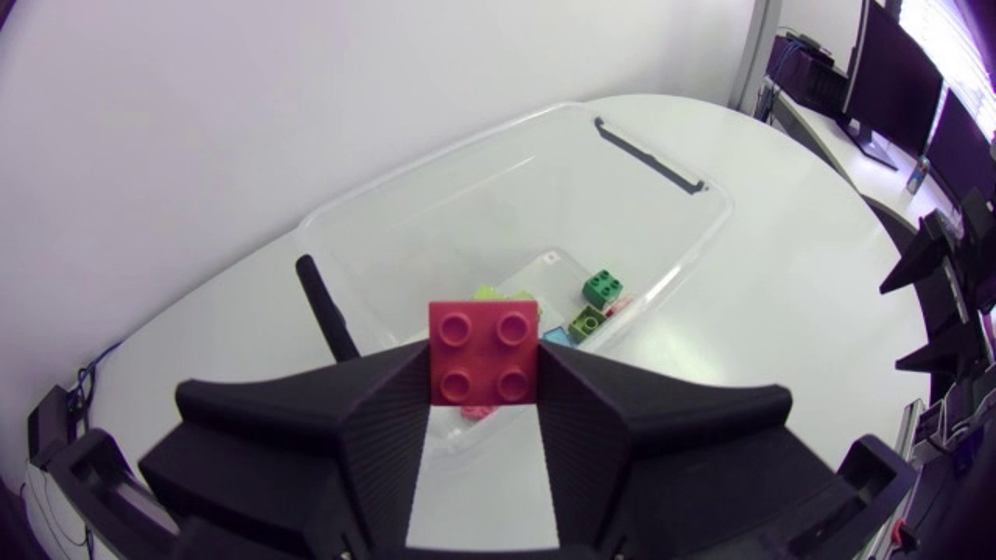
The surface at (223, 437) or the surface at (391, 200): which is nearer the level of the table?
It's the surface at (391, 200).
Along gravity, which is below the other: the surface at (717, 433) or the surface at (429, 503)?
It's the surface at (429, 503).
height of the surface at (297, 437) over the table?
It's 0.287 m up.
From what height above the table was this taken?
It's 0.329 m up.
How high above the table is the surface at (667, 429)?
Its height is 0.286 m.
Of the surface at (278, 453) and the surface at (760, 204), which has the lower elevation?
The surface at (760, 204) is lower.
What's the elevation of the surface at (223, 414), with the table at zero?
It's 0.289 m up.
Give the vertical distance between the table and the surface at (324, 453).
It's 0.284 m up.
